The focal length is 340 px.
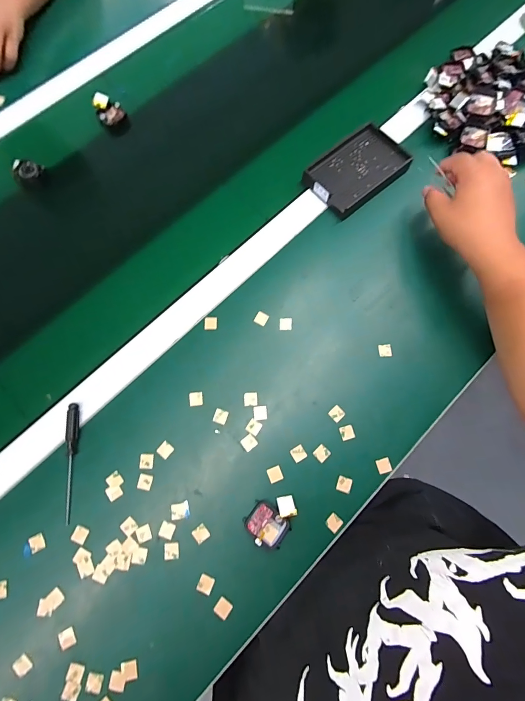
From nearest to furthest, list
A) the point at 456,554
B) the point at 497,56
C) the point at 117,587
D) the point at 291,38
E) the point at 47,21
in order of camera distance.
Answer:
the point at 456,554 → the point at 117,587 → the point at 497,56 → the point at 47,21 → the point at 291,38

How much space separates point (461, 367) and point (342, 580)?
0.281 meters

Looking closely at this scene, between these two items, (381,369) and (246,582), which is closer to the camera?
(246,582)

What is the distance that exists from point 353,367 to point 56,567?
40.7cm

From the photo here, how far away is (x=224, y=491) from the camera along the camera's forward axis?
0.384 m

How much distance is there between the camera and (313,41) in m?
1.128

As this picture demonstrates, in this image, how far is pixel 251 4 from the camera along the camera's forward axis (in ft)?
2.639

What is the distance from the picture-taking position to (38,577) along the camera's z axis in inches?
14.05

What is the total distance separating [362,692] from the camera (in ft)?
0.738

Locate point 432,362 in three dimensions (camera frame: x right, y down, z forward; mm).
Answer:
(215, 16, 427)

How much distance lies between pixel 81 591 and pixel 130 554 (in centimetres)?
6.0

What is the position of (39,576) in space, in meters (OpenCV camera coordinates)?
(-0.242, 0.245, 0.357)

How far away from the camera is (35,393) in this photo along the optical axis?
415 mm

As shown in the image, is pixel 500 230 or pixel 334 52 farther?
pixel 334 52

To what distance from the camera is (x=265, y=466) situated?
1.286 feet

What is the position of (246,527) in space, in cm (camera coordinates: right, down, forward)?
(-1.8, 19.7, 37.0)

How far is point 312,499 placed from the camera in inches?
15.08

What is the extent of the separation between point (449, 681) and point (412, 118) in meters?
0.685

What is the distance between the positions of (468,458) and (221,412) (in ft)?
1.982

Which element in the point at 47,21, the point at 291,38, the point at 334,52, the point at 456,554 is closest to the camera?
the point at 456,554

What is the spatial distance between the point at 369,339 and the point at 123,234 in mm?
559

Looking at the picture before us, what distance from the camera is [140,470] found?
387mm

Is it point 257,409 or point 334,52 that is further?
point 334,52
